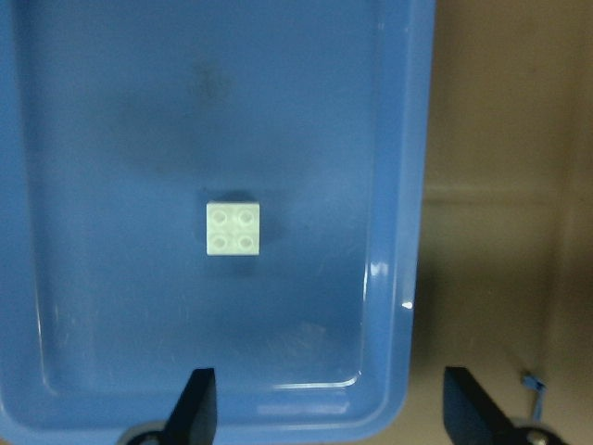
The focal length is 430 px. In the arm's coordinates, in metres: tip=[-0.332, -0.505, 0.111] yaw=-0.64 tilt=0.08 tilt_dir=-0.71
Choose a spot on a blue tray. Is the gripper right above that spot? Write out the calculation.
Blue tray: pixel (146, 111)
Where the gripper would land: (302, 285)
Offset right in the picture ≈ -0.095 m
Offset up in the picture ≈ 0.115 m
Picture right, in the arm's axes = (cos(yaw), sin(yaw)) = (cos(-0.64), sin(-0.64)) = (0.802, -0.597)
Picture up, in the arm's axes = (-sin(yaw), cos(yaw)) = (0.597, 0.802)
Move = offset right × picture right + offset up × picture up = -0.095 × (0.802, -0.597) + 0.115 × (0.597, 0.802) = (-0.008, 0.149) m
New position = tip + move = (-0.332, -0.505) + (-0.008, 0.149) = (-0.340, -0.356) m
Distance to move = √((-0.008)² + 0.149²) = 0.149 m
Lined up (within 0.02 m)? 0.149 ≥ 0.02, so no
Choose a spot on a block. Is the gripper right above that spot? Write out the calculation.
Block: pixel (232, 222)
Where the gripper would land: (302, 285)
Offset right in the picture ≈ -0.044 m
Offset up in the picture ≈ 0.047 m
Picture right, in the arm's axes = (cos(yaw), sin(yaw)) = (cos(-0.64), sin(-0.64)) = (0.802, -0.597)
Picture up, in the arm's axes = (-sin(yaw), cos(yaw)) = (0.597, 0.802)
Move = offset right × picture right + offset up × picture up = -0.044 × (0.802, -0.597) + 0.047 × (0.597, 0.802) = (-0.007, 0.064) m
New position = tip + move = (-0.332, -0.505) + (-0.007, 0.064) = (-0.339, -0.441) m
Distance to move = √((-0.007)² + 0.064²) = 0.064 m
Lined up (within 0.02 m)? 0.064 ≥ 0.02, so no
